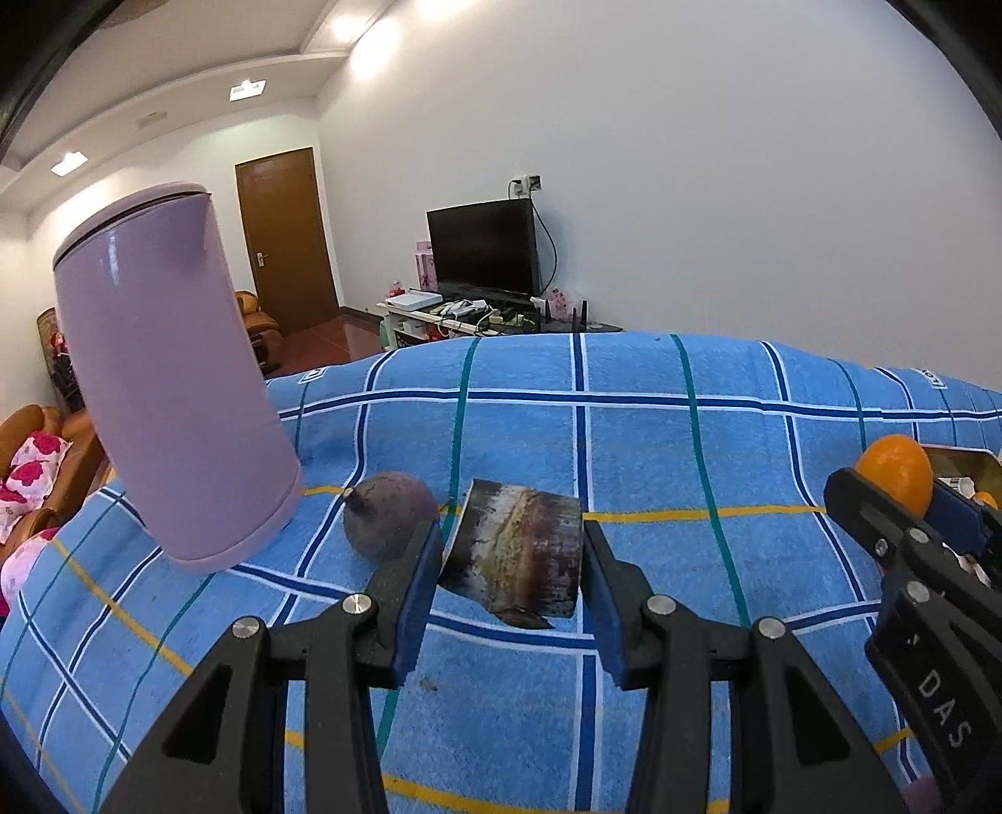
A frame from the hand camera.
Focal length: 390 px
Would the camera flash's light be stronger by the time it reached the dark cut fruit chunk than at the round dull-purple fruit at pixel (389, 514)? Answer: Yes.
If a background remover erased everything farther away than the nearer of the round dull-purple fruit at pixel (389, 514) and the dark cut fruit chunk, would the round dull-purple fruit at pixel (389, 514) survive? Answer: No.
